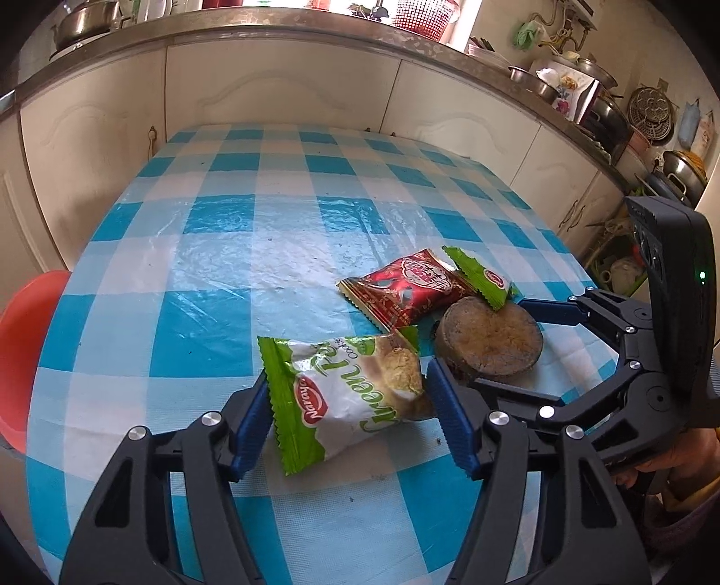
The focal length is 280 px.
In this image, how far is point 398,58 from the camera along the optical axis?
346 mm

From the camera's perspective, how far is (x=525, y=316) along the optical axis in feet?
0.563

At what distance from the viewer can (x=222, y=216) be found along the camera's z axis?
197 millimetres

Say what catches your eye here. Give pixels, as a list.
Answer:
- orange stool (23,355)

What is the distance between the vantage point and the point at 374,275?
17.5cm

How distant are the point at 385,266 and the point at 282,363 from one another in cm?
10.4

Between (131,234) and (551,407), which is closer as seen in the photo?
(551,407)

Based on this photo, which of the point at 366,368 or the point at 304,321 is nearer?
the point at 366,368

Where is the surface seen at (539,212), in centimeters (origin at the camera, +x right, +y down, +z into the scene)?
(59.6, -26.7, 72.6)

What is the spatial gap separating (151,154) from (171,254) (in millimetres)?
395

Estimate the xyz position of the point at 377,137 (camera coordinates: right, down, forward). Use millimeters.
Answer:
(39, -281, 439)

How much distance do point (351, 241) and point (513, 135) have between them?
58.6cm

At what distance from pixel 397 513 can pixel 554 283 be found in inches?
11.27

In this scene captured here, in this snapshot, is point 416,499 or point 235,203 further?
point 235,203

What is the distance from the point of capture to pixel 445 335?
0.477 ft

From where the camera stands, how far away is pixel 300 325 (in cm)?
14.8

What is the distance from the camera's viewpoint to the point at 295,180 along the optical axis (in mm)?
260

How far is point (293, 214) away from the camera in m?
0.218
